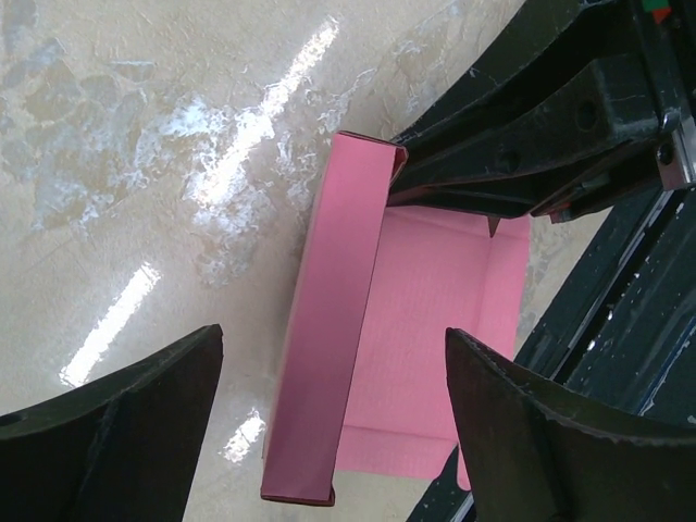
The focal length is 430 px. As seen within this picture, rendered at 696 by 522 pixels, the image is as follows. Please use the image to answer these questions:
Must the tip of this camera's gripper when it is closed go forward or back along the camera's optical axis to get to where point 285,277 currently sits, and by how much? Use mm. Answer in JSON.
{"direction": "forward", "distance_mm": 89}

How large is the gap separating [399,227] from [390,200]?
0.155 ft

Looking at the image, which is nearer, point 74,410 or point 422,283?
point 74,410

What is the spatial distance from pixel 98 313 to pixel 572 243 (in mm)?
284

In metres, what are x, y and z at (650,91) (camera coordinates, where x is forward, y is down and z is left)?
(0.109, -0.045, -0.077)

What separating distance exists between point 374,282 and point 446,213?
2.28 inches

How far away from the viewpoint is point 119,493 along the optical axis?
8.0 centimetres

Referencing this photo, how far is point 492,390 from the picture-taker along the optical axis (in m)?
0.10

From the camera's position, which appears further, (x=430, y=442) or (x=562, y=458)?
(x=430, y=442)

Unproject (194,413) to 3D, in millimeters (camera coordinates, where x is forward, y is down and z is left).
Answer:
(118, 42, 45)

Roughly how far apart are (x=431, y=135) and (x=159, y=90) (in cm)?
14.2

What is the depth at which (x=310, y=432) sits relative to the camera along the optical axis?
0.14 meters

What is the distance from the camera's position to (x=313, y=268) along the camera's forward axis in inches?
5.66

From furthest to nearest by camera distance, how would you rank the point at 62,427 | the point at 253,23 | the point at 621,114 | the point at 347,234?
the point at 253,23 → the point at 347,234 → the point at 621,114 → the point at 62,427

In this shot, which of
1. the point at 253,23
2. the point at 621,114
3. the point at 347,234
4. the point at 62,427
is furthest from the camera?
the point at 253,23

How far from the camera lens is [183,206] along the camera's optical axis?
0.22 m

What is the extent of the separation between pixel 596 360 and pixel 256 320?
0.743 feet

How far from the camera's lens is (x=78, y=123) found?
20.8cm

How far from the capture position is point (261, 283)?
0.770ft

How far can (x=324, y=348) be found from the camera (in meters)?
0.14

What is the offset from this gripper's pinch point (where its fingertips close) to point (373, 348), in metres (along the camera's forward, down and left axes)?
(0.088, 0.022, -0.018)

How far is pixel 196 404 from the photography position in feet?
0.40

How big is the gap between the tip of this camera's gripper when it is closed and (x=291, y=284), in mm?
95

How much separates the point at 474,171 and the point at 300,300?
0.261ft

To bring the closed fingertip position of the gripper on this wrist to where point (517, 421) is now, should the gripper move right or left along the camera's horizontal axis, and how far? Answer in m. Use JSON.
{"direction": "right", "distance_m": 0.040}

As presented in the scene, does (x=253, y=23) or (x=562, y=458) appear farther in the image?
(x=253, y=23)

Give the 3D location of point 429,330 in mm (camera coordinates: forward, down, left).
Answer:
(244, 38, -42)
